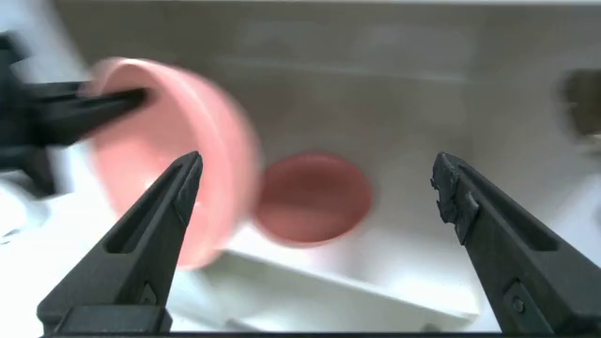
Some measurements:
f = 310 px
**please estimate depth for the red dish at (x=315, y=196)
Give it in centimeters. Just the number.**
39.3

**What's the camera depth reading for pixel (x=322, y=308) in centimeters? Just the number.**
58.1

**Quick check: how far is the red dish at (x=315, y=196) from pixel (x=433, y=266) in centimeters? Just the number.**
15.7

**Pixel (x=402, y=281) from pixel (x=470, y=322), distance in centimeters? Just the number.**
7.1

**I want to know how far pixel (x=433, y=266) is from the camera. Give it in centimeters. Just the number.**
33.5

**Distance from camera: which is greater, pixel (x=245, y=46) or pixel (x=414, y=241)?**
pixel (x=245, y=46)

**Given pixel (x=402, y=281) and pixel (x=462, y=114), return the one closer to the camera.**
pixel (x=402, y=281)

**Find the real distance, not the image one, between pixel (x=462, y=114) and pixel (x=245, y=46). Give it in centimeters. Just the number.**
46.7

